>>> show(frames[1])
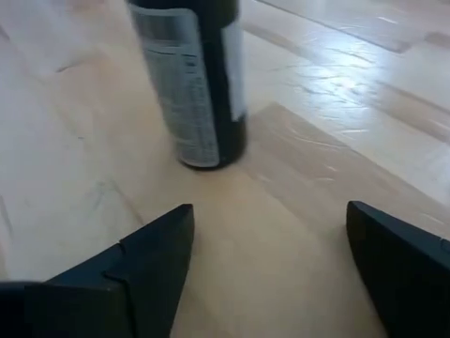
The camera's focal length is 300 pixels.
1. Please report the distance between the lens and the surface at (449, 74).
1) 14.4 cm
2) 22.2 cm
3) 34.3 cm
1) 14.4 cm
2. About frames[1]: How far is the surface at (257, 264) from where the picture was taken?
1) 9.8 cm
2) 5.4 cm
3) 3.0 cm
1) 9.8 cm
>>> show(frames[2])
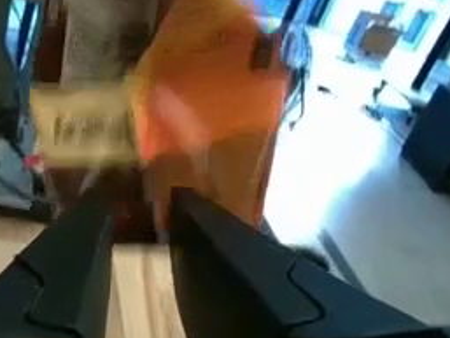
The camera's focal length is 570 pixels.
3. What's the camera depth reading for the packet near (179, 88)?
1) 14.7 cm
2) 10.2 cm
2) 10.2 cm
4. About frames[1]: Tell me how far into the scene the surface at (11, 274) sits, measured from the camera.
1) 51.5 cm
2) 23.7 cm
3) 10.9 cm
3) 10.9 cm
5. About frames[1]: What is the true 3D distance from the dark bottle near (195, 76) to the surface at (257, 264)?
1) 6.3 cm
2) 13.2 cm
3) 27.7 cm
1) 6.3 cm
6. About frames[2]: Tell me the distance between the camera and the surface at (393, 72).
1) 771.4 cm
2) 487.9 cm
2) 487.9 cm
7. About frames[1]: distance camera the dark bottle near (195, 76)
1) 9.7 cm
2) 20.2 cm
1) 9.7 cm
